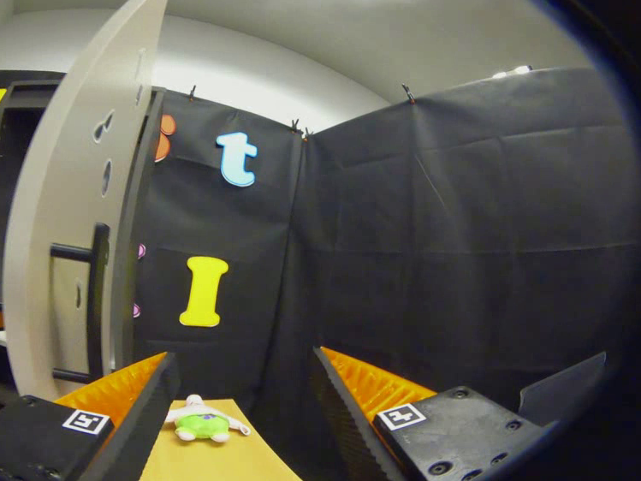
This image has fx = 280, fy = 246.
**Question:** How far is it from the surface at x=248, y=289 over to the surface at x=209, y=197? Answer in inches. Round it.
**Answer:** 18 inches

**Question:** Quick one: depth of the surface at x=239, y=135? Answer in inches. Round it.
**Answer:** 44 inches

**Question:** Next, the distance between the surface at x=239, y=135 and the surface at x=145, y=145. Answer in inches. Round it.
**Answer:** 32 inches

**Question:** Which one is deeper in the image, the surface at x=209, y=360 or the surface at x=145, y=145?
**Answer:** The surface at x=209, y=360

**Question:** Tell me the distance from the viewpoint to the surface at x=326, y=231. Answer in inches. Round it.
**Answer:** 44 inches

